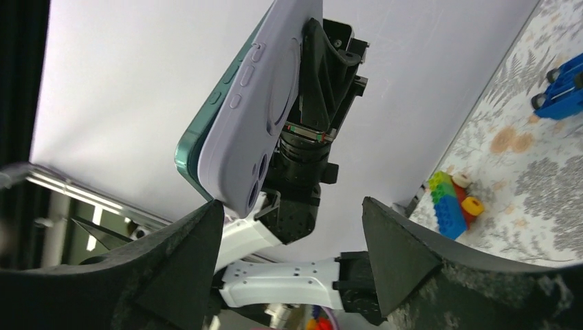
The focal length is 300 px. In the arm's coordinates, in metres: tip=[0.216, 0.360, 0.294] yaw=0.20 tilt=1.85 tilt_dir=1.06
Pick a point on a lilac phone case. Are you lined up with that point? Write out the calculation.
Lilac phone case: at (271, 97)
Going straight down, the gripper lands: right of the picture
Error right in the picture: about 0.045 m (measured parallel to the ground, though from here the point appears left of the landing spot)
Error up in the picture: about 0.003 m
Picture right, in the arm's axes = (cos(yaw), sin(yaw)) = (cos(0.20), sin(0.20)) = (0.980, 0.199)
Picture up, in the arm's axes = (-sin(yaw), cos(yaw)) = (-0.199, 0.980)
Move = error right * picture right + error up * picture up = 0.045 * (0.980, 0.199) + 0.003 * (-0.199, 0.980) = (0.044, 0.012) m
Target = tip + move = (0.216, 0.360) + (0.044, 0.012) = (0.260, 0.372) m
Distance to move = sqrt(0.044^2 + 0.012^2) = 0.046 m
Lined up (within 0.02 m)? 0.046 >= 0.02, so no
